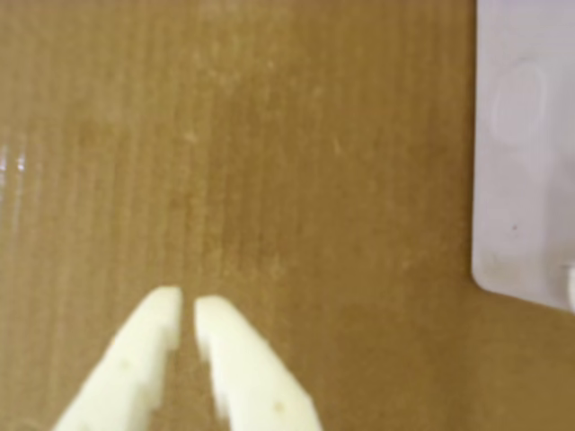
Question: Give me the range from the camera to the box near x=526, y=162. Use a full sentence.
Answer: Judging by eye, the box near x=526, y=162 is 14.8 centimeters from the camera.

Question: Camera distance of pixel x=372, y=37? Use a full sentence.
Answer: The camera depth at pixel x=372, y=37 is 18.3 centimeters.

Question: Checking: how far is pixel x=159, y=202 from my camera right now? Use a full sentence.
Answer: The distance between the lens and pixel x=159, y=202 is 17.3 centimeters.

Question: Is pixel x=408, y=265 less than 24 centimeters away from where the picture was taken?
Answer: Yes

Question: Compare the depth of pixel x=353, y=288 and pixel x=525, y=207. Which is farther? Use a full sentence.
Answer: Ranking pixel x=353, y=288 and pixel x=525, y=207 by depth, the farther comes out as pixel x=353, y=288.

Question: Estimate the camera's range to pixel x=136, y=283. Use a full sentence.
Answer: Measured from the camera, pixel x=136, y=283 is 16.9 centimeters away.

